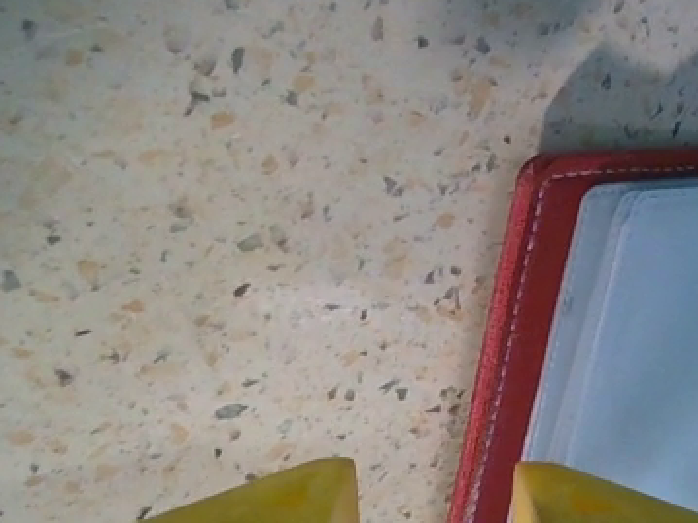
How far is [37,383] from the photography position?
101 millimetres

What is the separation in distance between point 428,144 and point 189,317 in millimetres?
41

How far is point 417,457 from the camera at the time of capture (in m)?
0.137

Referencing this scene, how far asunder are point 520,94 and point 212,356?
59mm

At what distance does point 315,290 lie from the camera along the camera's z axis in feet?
0.369

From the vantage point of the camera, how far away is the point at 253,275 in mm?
107

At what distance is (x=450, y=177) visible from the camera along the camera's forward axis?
11.4 cm

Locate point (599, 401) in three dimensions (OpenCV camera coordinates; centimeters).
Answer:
(4.7, 2.6, 13.9)

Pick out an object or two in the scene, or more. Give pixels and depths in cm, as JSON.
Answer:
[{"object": "table", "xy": [152, 49], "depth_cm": 8.8}]

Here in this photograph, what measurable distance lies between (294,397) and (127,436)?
0.025m

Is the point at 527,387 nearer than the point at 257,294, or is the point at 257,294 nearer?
the point at 257,294

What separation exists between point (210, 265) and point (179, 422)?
25mm

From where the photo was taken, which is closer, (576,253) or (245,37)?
(245,37)

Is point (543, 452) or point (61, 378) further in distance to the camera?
point (543, 452)

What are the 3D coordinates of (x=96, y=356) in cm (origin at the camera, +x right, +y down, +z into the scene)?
(-3.3, 1.2, 10.3)

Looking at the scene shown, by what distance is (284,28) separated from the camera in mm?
94

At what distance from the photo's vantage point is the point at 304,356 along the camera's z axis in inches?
4.59

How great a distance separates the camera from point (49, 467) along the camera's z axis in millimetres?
107
